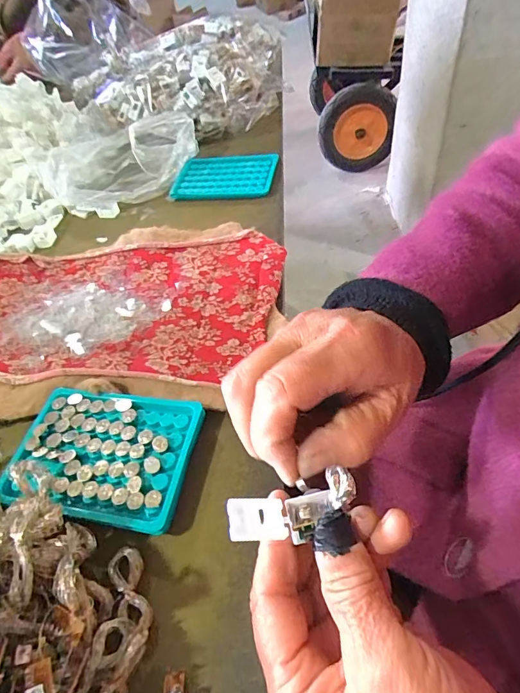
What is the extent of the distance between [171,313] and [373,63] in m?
1.64

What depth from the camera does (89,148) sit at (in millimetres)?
563

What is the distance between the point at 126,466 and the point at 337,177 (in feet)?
5.65

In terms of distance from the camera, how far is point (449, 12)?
3.056ft

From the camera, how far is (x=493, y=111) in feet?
3.37

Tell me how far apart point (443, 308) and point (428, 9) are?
3.883 feet

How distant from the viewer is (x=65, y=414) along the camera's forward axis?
1.081ft

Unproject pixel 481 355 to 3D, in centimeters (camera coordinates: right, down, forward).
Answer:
(21.1, 0.8, 40.2)

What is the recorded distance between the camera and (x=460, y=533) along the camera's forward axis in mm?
299

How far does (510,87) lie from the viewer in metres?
0.99

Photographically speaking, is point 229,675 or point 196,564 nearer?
point 229,675

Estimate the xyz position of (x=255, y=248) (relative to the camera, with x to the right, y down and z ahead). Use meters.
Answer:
(-0.004, -0.103, 0.444)

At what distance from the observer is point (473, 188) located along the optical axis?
1.009 feet

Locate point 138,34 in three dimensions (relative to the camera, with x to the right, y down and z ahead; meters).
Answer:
(-0.244, -0.628, 0.849)

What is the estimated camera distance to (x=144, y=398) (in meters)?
0.33

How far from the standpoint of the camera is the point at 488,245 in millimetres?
274

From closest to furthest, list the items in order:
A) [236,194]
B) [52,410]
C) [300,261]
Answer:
[52,410] < [236,194] < [300,261]

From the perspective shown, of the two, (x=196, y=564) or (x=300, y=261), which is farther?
(x=300, y=261)

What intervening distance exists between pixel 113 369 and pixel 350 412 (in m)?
0.23

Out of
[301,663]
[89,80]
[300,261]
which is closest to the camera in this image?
[301,663]

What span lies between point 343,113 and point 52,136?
1296 mm

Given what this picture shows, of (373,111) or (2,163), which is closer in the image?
(2,163)

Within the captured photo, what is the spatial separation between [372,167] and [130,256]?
157.8 centimetres
